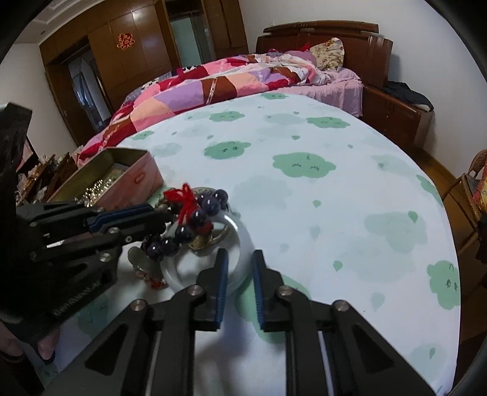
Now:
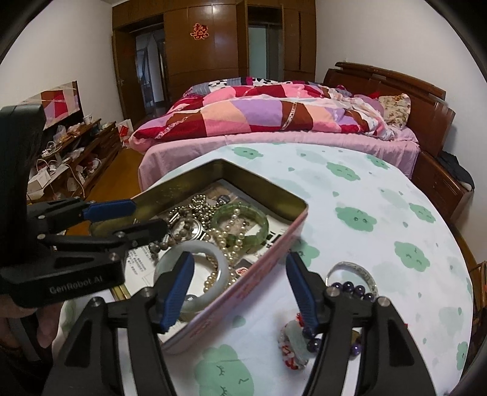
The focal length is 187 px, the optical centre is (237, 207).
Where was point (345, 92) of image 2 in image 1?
[275, 54]
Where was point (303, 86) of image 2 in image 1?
[225, 60]
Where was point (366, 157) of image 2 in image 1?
[260, 96]
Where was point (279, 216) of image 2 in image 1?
hidden
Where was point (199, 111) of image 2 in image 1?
[129, 116]
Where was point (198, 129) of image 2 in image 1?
[129, 132]
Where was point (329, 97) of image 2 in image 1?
[255, 62]
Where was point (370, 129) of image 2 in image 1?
[301, 79]
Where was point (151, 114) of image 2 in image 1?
hidden
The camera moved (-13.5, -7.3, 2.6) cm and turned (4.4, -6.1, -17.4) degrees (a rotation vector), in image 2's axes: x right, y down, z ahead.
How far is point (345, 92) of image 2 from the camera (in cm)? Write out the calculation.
Match in image 1: (275, 54)
Lens distortion: too large to triangulate
Depth: about 149.7 cm
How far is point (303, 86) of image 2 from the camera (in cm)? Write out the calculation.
Match in image 1: (225, 60)
Lens distortion: too large to triangulate
Depth: about 108.5 cm
